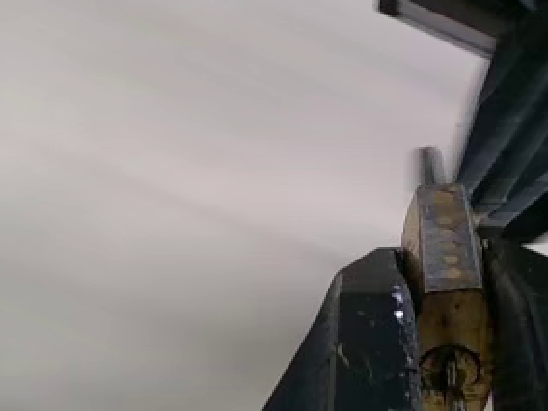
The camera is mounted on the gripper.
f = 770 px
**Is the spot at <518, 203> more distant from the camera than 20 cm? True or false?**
false

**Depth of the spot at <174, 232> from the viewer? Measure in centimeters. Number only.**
29.4

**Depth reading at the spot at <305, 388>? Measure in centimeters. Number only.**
6.8

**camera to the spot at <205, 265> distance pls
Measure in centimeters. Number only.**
28.7

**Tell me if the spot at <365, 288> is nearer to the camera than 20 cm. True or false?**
true

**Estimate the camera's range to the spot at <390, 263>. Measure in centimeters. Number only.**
9.2

